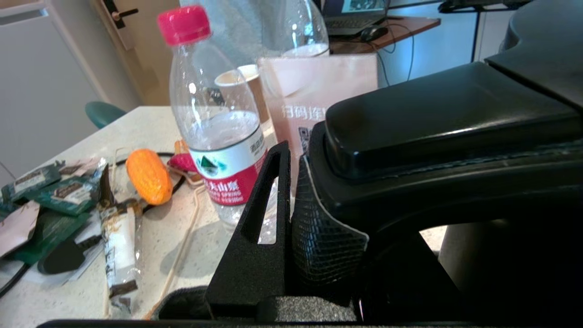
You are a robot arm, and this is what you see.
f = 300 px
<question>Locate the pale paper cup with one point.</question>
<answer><241, 91></answer>
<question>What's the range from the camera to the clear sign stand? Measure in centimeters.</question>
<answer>I can't answer that: there isn't a clear sign stand in the photo.</answer>
